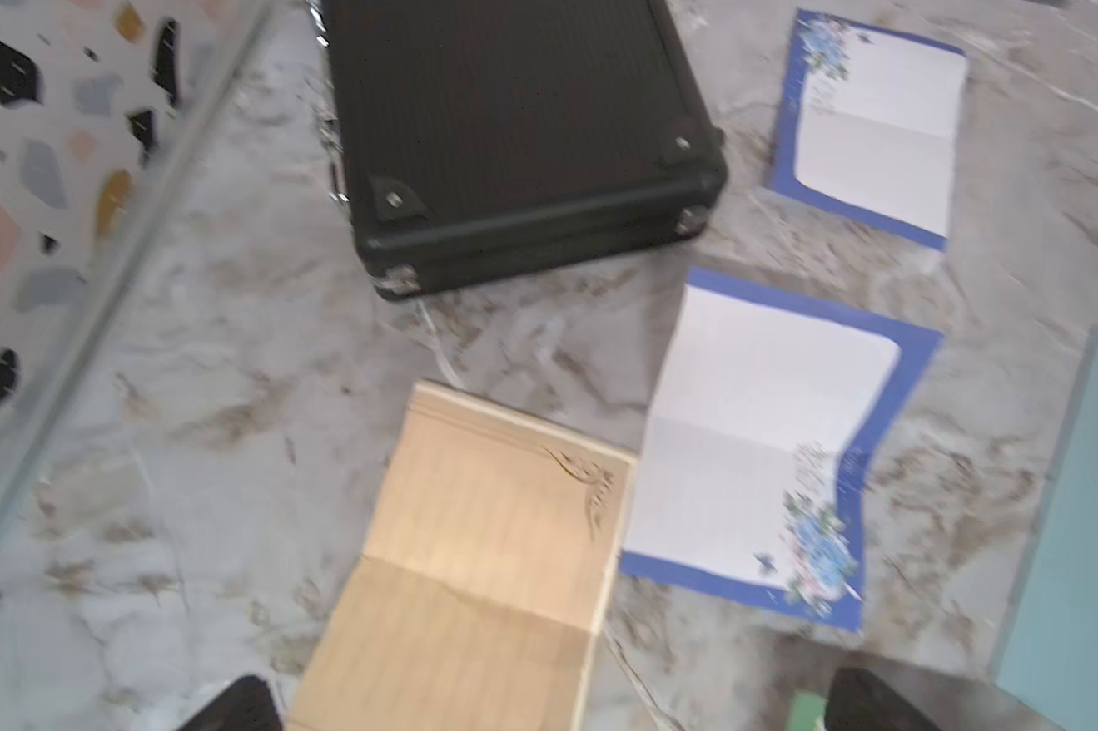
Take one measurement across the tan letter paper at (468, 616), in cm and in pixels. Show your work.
Actual size ≈ 13.0 cm
Opposite edges: (352, 573), (592, 663)
Apparent size = √((592 - 352)² + (663 - 573)²) = 256 px
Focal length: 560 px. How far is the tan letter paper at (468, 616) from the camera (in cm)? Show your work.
Depth = focal length · actual size / apparent size = 560 · 13.0 / 256 = 28.4 cm
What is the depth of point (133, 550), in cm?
29.0
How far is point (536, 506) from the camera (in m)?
0.300
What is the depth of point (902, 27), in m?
0.414
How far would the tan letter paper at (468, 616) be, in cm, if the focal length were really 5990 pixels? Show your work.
Depth = focal length · actual size / apparent size = 5990 · 13.0 / 256 = 304.2 cm
